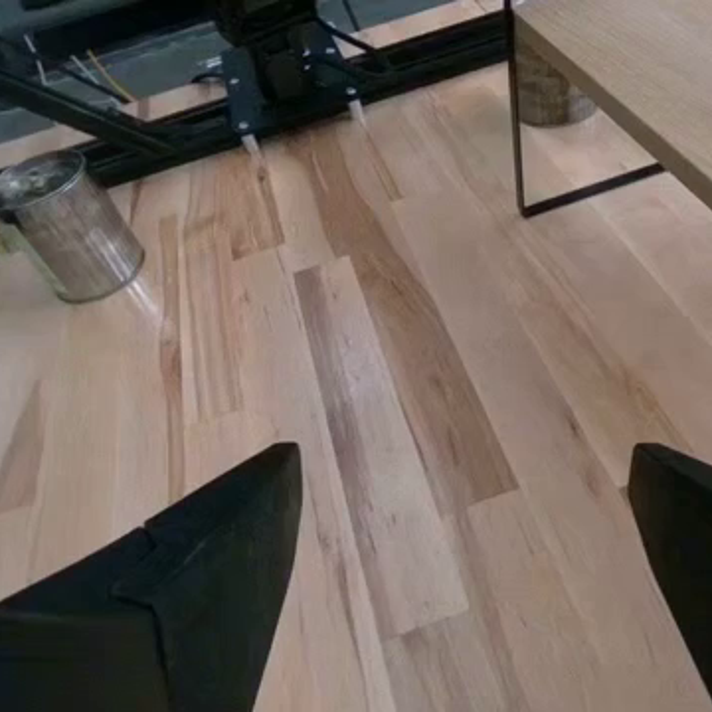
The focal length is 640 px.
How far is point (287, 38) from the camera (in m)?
0.588
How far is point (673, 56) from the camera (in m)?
0.302
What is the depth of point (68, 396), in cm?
44.5
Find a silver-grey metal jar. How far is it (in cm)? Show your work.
Pixel: (42, 196)
Endpoints: (21, 162), (108, 294)
Span in the image = sqrt((108 - 21)^2 + (294 - 162)^2) = 158 px
Actual span: about 11.5 cm
Distance from the camera = focal length * actual span / span in the image = 640 * 11.5 / 158 = 46.6 cm
